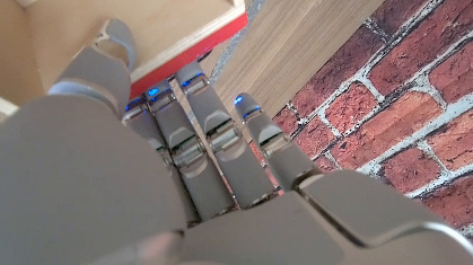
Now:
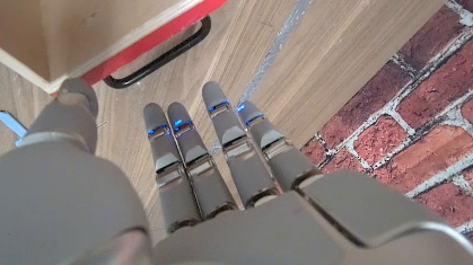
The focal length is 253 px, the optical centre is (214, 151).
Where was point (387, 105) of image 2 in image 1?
[359, 72]
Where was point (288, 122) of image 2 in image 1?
[262, 92]
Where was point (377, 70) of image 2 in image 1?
[350, 35]
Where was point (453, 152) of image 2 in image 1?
[419, 118]
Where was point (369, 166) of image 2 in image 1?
[340, 133]
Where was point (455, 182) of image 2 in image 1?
[419, 146]
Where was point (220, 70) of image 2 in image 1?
hidden
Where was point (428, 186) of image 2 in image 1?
[394, 151]
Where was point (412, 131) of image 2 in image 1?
[382, 98]
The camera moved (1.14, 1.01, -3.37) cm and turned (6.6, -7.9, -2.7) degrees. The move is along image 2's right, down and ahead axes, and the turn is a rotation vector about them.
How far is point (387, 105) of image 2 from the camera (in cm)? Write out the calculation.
Match in image 1: (359, 72)
Lens distortion: small, but non-square pixels can throw off triangulation
Depth by eye ≈ 46.0 cm
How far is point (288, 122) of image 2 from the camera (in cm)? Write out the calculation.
Match in image 1: (262, 92)
Lens distortion: small
Without the rotation = (262, 92) rotated by (-6.6, 7.9, 2.7) degrees = (300, 124)
Disparity in x = 300 - 288 = 12 px
Pixels from centre = 300 - 214 = 86 px
Depth = (focal length × move right - pixels from centre × move ahead) / disparity = (253 × 1.14 - 86 × (-3.37)) / 12 = (288.42 - (-289.82)) / 12 = 578.24 / 12 = 48.2 cm
